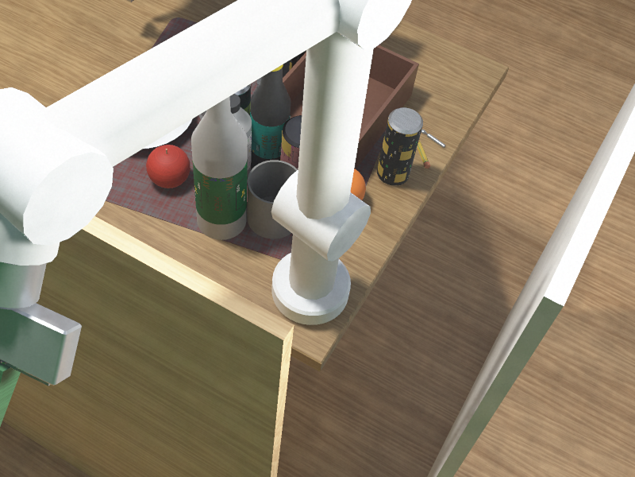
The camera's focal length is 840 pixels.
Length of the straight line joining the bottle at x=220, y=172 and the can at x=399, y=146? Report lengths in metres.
0.29m.
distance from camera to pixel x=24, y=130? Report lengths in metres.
0.62m.
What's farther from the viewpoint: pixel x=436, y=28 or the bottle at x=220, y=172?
Pixel x=436, y=28.
